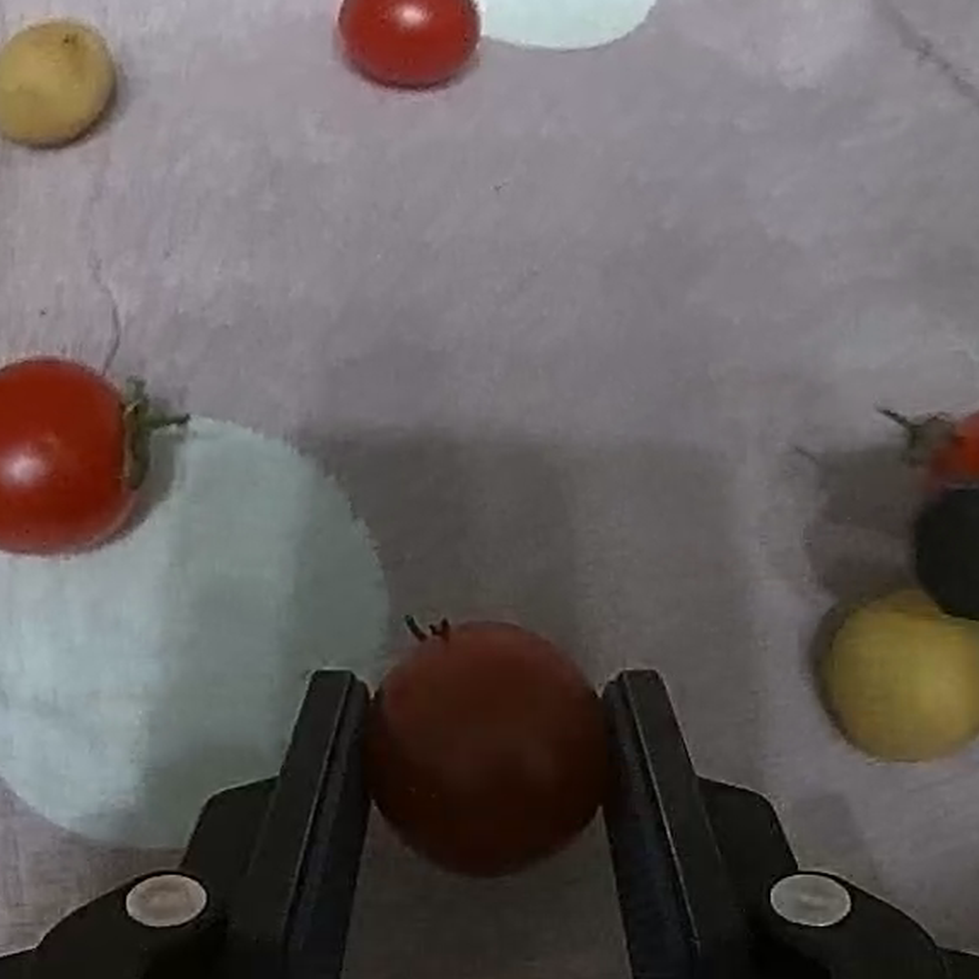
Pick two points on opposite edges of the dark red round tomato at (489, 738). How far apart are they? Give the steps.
Real span ≈ 2.9 cm
Opposite edges: (489, 622), (489, 879)
Span in pixels = 879 - 622 = 257 px
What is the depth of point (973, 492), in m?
0.120
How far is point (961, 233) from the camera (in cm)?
21.3
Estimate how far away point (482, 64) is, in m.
0.239
